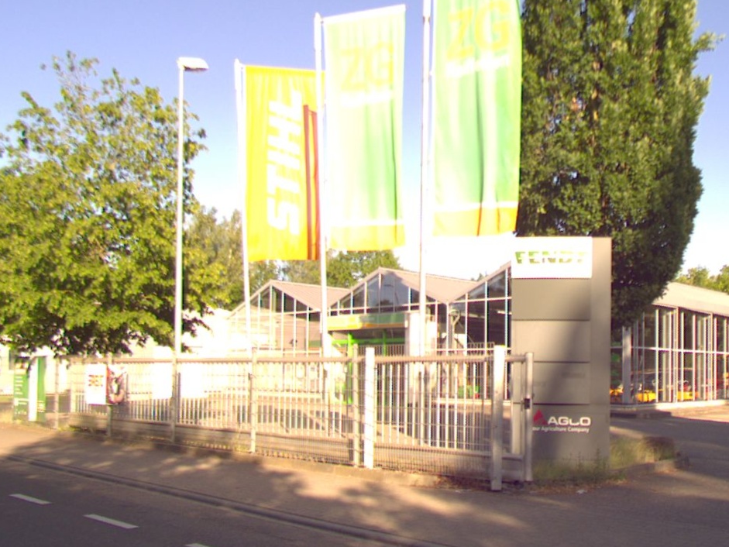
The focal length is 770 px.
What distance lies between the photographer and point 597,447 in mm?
10738

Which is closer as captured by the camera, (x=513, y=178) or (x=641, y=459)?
(x=513, y=178)

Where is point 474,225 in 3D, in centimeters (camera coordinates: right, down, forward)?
(154, -64, 1075)

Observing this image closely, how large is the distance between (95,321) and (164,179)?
322cm

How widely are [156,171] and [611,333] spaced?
10.8m

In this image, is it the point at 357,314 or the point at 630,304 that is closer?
the point at 630,304

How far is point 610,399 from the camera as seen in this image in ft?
36.3

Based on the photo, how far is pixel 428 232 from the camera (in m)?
11.0

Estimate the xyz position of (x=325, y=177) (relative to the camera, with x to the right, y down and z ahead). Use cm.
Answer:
(-58, -148, 1265)

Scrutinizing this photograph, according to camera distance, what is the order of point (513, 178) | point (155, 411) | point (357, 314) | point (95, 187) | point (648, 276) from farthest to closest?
1. point (357, 314)
2. point (95, 187)
3. point (155, 411)
4. point (648, 276)
5. point (513, 178)

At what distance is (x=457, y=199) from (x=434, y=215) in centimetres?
38

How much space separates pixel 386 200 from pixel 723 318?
22699 millimetres

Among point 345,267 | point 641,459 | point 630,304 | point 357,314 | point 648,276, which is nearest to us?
point 641,459

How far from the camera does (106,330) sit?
60.1 ft

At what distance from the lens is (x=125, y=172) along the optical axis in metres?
17.2

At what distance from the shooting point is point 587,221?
453 inches

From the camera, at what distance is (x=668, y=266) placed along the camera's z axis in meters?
12.2

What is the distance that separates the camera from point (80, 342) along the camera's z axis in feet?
65.9

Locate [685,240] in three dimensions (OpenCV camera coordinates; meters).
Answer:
(5.03, -0.52, 11.74)

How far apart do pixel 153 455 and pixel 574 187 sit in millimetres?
7566

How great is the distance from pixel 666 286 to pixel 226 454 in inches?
298

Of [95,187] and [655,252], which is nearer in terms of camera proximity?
[655,252]

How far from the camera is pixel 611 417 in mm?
11049
